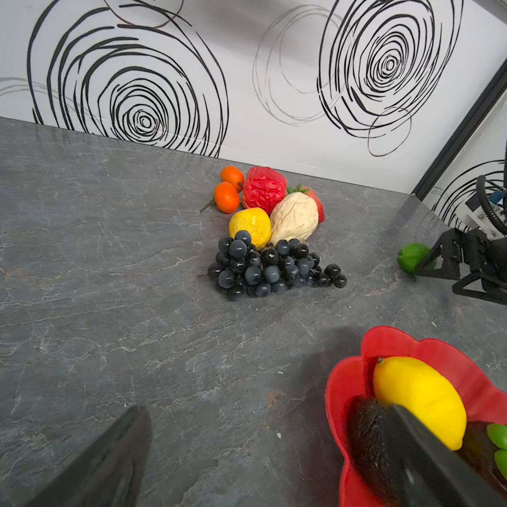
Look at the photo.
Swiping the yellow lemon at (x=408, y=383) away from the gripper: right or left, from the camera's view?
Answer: Right.
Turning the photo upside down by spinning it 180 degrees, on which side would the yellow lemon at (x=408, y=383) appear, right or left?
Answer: Left.
